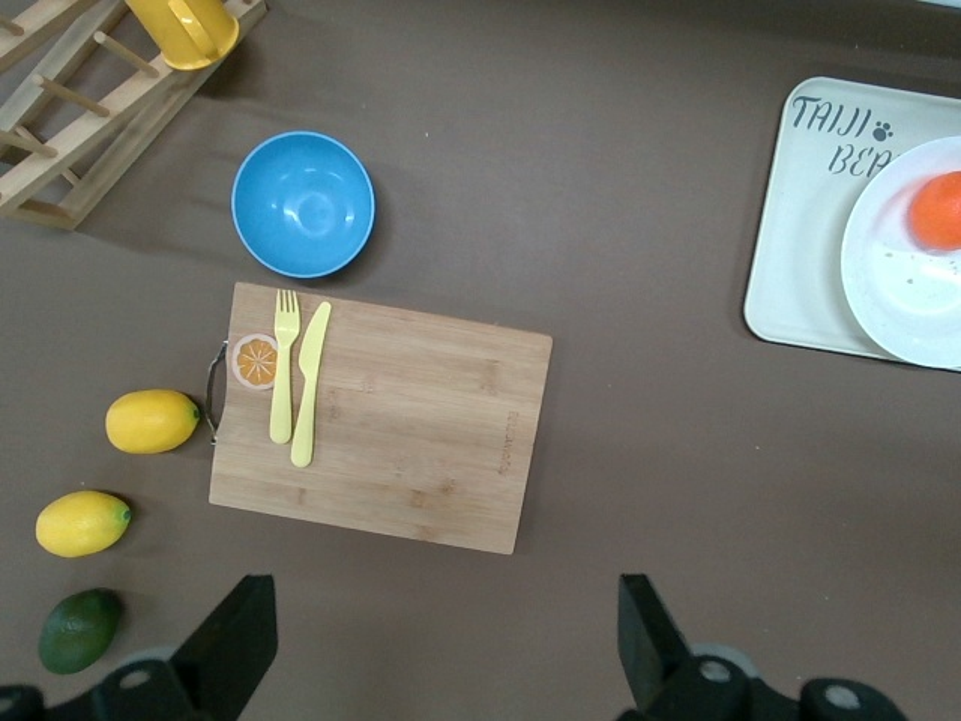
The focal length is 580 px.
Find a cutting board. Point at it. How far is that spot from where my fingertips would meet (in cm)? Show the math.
Where the fingertips would meet: pixel (448, 586), depth: about 16.4 cm
Cutting board: pixel (406, 421), depth: about 60.7 cm
Forward = object depth - fingertip depth = 60.7 - 16.4 = 44.3 cm
Right of the fingertips: about -7.2 cm
Down from the fingertips: about -0.5 cm
Distance = sqrt(forward^2 + right^2 + down^2) = sqrt(44.3^2 + (-7.2)^2 + (-0.5)^2) = 44.9 cm
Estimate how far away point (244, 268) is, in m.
0.60
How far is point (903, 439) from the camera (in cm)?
61.7
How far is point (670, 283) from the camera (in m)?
0.61
